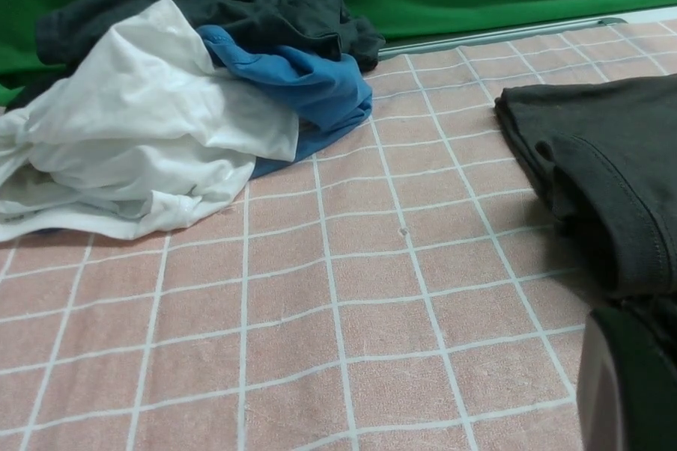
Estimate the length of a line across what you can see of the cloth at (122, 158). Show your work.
Real size: about 11.5 cm
Endpoints: (65, 78), (172, 228)
Size in the image = sqrt((172 - 65)^2 + (228 - 78)^2) = 184 px
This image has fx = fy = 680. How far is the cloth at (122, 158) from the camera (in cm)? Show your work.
Depth = focal length * real size / size in the image = 680 * 11.5 / 184 = 42.5 cm
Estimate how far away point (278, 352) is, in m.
0.328
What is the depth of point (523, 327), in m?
0.329
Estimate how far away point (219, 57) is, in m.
0.457
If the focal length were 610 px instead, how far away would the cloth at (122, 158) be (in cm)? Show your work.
Depth = focal length * real size / size in the image = 610 * 11.5 / 184 = 38.1 cm
